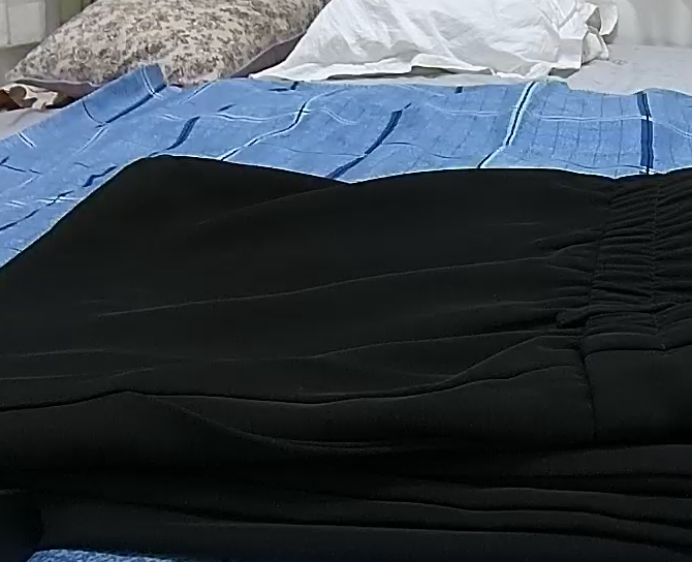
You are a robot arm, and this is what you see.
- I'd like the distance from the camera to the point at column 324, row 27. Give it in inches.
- Approx. 45 inches
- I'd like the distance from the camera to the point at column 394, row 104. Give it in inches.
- Approx. 29 inches
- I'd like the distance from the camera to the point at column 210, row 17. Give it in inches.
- Approx. 49 inches
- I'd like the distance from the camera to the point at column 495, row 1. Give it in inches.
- Approx. 44 inches
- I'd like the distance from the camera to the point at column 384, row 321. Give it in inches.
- Approx. 9 inches
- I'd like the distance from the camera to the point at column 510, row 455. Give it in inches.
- Approx. 7 inches
